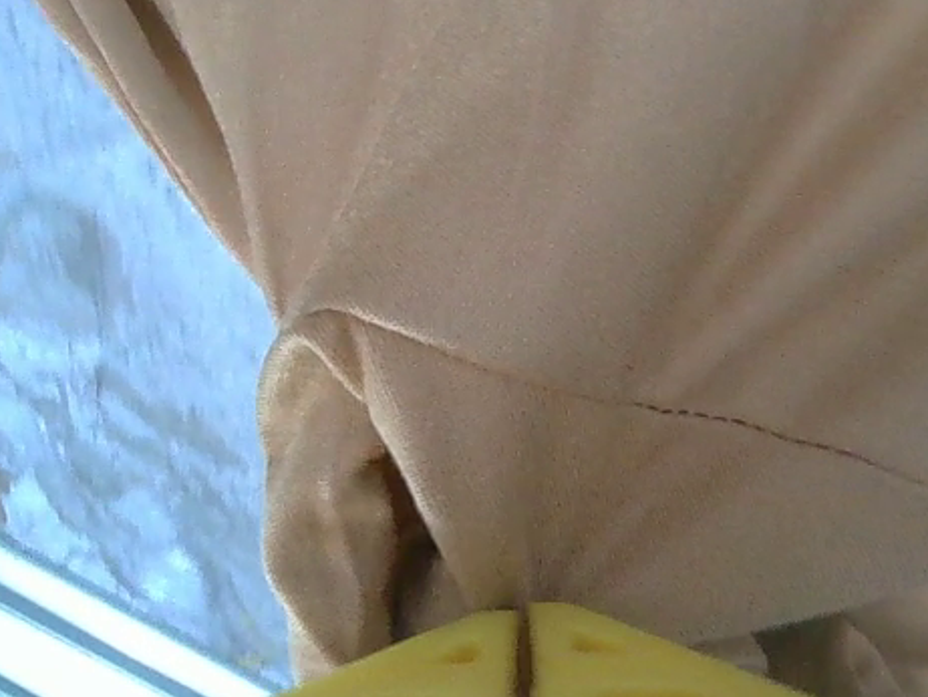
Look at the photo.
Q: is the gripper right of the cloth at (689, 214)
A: no
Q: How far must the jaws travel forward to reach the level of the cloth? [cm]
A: 4.5 centimetres
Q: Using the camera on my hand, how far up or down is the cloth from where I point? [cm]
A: 4.0 centimetres up
